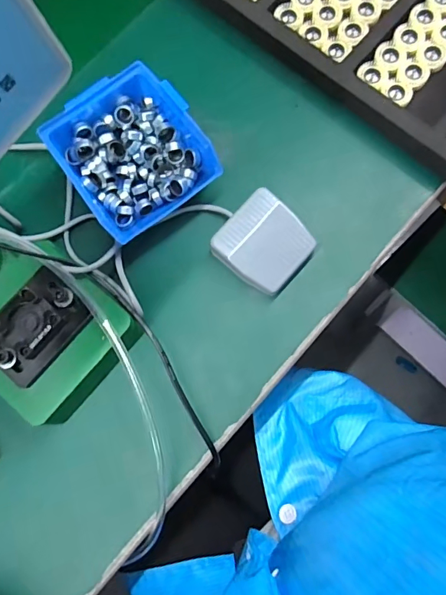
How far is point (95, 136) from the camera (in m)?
0.414
